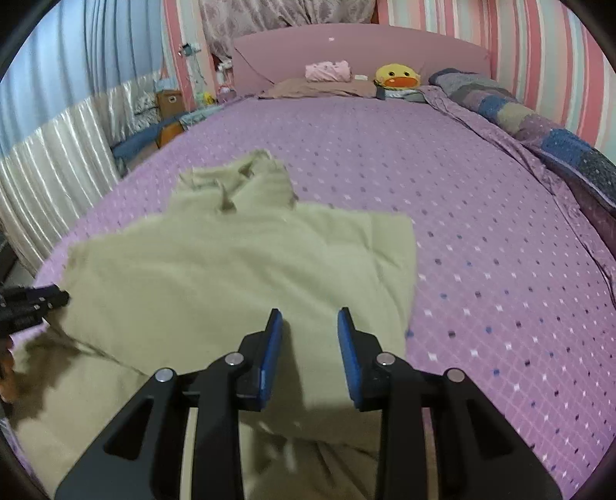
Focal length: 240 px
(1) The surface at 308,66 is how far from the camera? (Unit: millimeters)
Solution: 1191
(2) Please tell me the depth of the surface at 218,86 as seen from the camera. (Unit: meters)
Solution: 1.526
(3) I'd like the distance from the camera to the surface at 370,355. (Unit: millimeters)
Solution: 77
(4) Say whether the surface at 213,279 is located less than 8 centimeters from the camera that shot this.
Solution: no
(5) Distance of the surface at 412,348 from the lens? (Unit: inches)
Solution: 7.9
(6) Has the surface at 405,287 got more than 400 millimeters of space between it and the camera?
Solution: no
